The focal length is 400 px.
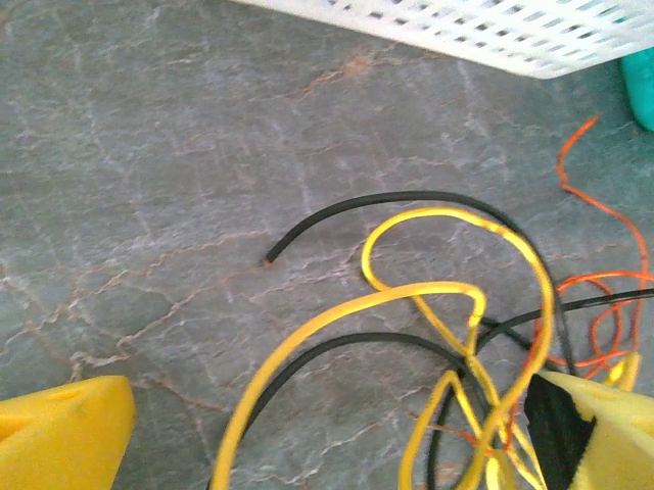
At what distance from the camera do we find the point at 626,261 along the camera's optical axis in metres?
0.22

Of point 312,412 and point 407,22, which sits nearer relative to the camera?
point 312,412

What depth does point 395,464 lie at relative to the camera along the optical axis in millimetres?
142

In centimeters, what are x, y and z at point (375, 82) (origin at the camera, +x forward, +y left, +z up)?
(17.6, -2.3, 7.2)

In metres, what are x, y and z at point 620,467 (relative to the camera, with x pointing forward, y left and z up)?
(0.065, -0.049, -0.036)

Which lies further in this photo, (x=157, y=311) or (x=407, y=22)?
(x=407, y=22)

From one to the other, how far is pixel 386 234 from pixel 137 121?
99 millimetres

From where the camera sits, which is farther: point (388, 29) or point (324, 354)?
point (388, 29)

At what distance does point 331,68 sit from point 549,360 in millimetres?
161

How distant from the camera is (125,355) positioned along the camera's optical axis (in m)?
0.12

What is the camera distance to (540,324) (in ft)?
0.60

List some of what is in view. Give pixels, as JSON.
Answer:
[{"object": "yellow cable", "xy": [449, 212]}, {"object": "thin orange-red cable", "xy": [616, 215]}]

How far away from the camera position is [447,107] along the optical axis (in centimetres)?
19.0

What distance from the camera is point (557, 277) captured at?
19.5 cm

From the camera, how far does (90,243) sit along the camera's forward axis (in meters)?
0.12

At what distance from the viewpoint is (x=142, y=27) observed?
5.50 inches

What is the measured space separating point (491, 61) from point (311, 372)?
16.6 centimetres

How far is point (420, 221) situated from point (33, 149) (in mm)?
138
